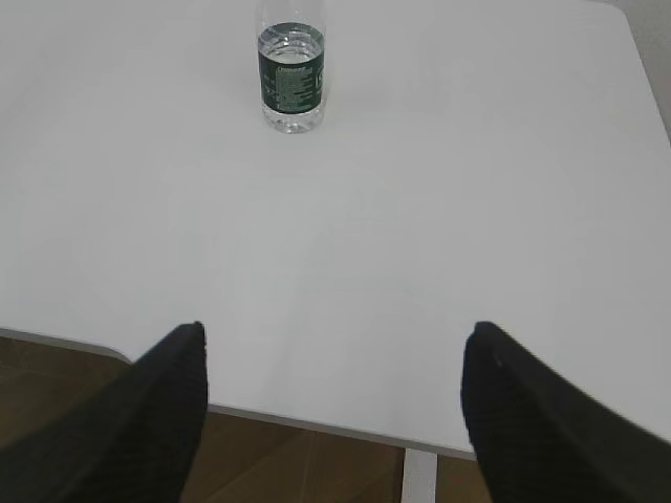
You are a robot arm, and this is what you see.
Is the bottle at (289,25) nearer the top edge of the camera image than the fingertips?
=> Yep
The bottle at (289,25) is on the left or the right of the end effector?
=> Left
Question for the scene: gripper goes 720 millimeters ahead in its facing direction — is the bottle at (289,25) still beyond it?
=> Nope
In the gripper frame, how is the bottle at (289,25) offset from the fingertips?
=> 28 millimeters left, then 53 millimeters up, then 346 millimeters forward
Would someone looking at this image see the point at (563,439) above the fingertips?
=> Nope
